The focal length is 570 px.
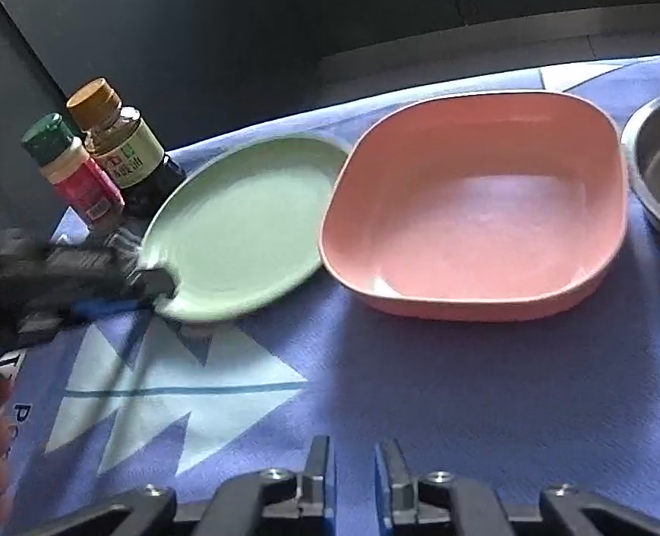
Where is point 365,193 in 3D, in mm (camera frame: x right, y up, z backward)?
(18, 38, -288)

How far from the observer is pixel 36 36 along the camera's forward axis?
1.860 feet

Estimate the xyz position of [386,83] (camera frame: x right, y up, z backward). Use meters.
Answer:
(0.137, 0.455, -1.337)

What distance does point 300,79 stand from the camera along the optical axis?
1278 mm

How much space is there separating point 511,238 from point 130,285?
7.03 inches

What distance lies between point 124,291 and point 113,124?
16.2 cm

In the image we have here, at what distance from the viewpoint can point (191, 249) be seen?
0.34 m

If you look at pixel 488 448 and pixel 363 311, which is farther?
pixel 363 311

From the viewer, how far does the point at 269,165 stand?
0.37m

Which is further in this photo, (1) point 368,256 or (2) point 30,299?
(1) point 368,256

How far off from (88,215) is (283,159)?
0.15m

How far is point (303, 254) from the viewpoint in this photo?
0.30 metres

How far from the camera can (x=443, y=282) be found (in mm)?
254

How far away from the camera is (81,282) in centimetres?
22.4

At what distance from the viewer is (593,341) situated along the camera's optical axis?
20.6 cm

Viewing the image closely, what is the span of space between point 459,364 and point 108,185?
0.29 meters

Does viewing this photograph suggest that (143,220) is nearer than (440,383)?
No

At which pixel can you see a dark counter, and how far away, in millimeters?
(23,18), 545 millimeters
